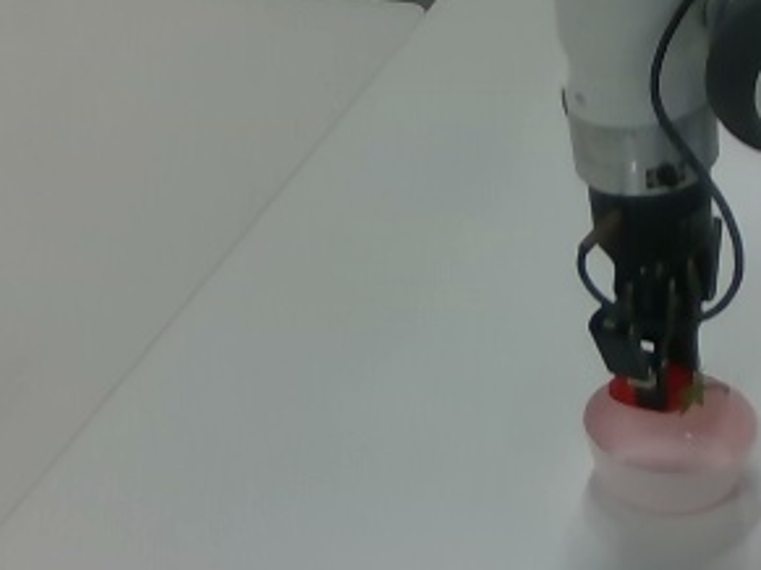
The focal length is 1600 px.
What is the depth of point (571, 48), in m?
0.895
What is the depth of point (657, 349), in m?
1.017
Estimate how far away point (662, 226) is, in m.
0.952
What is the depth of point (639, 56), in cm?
87.6
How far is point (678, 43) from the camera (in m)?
0.876
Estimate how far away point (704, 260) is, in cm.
105.2
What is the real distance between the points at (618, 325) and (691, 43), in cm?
18.0
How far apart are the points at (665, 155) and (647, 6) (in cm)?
9.4
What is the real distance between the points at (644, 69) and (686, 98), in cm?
3.4
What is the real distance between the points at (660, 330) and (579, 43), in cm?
20.9
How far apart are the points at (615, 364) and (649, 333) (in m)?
0.029
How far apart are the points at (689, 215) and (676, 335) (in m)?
0.136
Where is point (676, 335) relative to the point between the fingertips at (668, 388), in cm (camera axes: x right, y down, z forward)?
0.4, -3.5, -0.5
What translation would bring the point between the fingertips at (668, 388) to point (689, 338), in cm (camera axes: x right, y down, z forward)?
1.2, -3.3, -1.0
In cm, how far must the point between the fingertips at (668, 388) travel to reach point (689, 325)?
4.6
